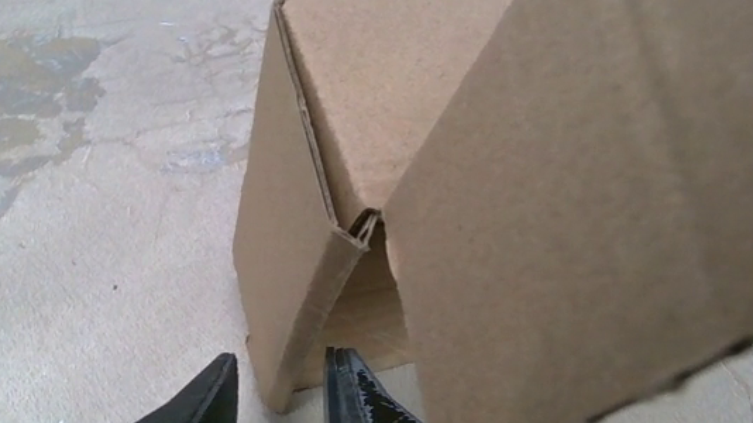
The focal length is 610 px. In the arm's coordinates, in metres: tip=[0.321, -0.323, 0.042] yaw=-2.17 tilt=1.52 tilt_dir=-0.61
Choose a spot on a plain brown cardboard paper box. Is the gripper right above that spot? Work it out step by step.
Plain brown cardboard paper box: pixel (646, 205)
Where the gripper would land: (288, 358)
Error right in the picture ~ 0.028 m
Error up in the picture ~ -0.035 m, after correcting for the viewing angle (in raw pixels, the point is above the landing spot)
Picture right, in the arm's axes = (cos(yaw), sin(yaw)) = (cos(-2.17), sin(-2.17)) = (-0.564, -0.826)
Picture up, in the arm's axes = (-sin(yaw), cos(yaw)) = (0.826, -0.564)
Move = error right * picture right + error up * picture up = 0.028 * (-0.564, -0.826) + (-0.035) * (0.826, -0.564) = (-0.045, -0.003) m
New position = tip + move = (0.321, -0.323) + (-0.045, -0.003) = (0.276, -0.326) m
Length of the move = sqrt((-0.045)**2 + (-0.003)**2) = 0.045 m
Lined up (within 0.02 m)? 0.045 >= 0.02, so no
